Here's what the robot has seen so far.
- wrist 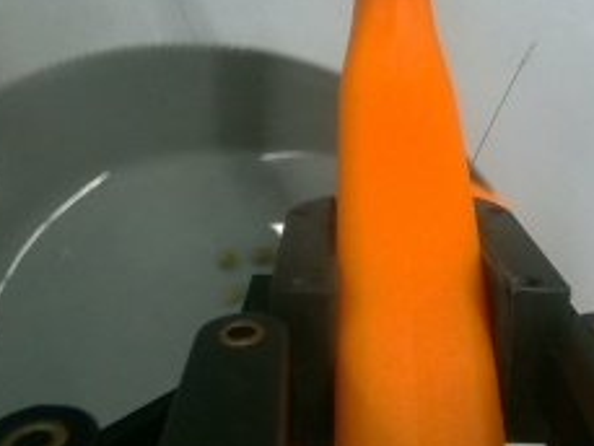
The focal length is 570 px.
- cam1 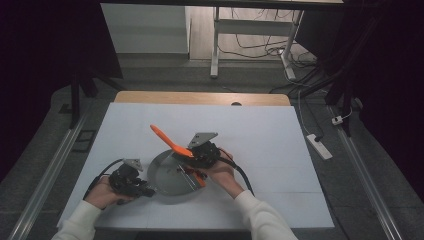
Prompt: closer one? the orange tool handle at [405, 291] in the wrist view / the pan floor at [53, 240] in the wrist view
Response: The orange tool handle.

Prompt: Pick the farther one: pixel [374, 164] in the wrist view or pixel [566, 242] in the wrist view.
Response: Pixel [566, 242] in the wrist view.

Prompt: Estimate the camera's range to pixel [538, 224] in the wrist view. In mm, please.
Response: Around 184 mm.

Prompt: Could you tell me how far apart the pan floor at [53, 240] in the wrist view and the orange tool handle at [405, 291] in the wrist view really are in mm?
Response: Around 142 mm.

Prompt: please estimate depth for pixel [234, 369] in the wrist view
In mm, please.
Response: Around 65 mm.

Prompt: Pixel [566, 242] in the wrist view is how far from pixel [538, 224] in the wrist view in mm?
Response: Around 11 mm.

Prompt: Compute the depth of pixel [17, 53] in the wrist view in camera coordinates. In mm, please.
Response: Around 236 mm.

